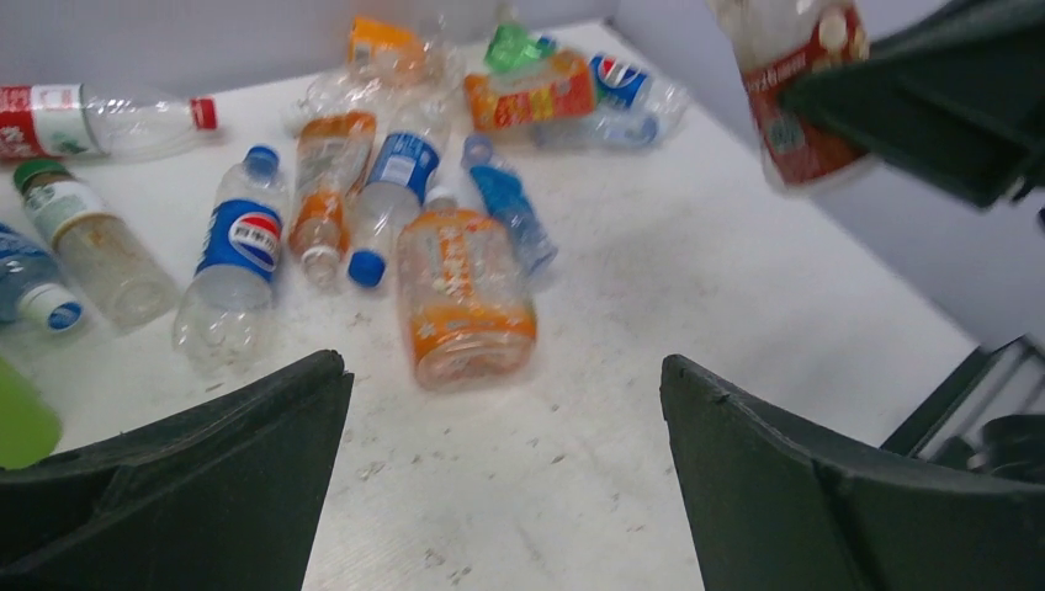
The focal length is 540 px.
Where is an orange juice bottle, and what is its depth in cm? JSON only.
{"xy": [466, 307], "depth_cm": 41.8}
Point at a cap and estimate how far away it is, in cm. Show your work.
Position in the image: (48, 307)
Edges: (41, 325), (61, 286)
Span in pixels = √((61 - 41)² + (325 - 286)²) = 44 px
Real span ≈ 3.1 cm
Depth = focal length × real span / span in pixels = 540 × 3.1 / 44 = 38.0 cm
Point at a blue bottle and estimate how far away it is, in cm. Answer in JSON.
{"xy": [498, 184], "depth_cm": 51.8}
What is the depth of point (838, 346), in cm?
56.4
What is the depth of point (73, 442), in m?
0.371
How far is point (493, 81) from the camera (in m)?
0.592
